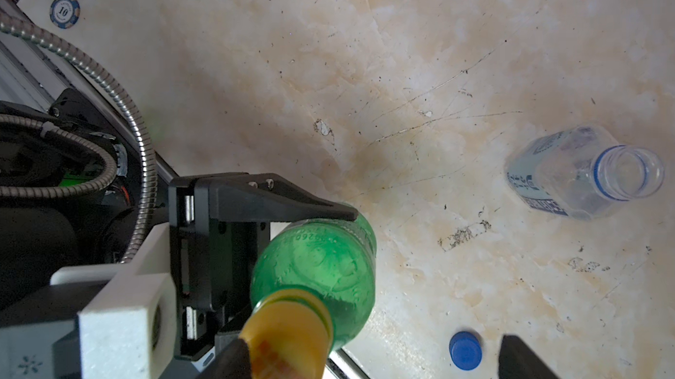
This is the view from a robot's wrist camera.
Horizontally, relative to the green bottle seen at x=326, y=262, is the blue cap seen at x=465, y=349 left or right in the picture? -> Right
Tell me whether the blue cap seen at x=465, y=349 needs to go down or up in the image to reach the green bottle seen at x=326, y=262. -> Up
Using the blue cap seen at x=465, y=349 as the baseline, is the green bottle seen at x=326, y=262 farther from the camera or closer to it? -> Closer
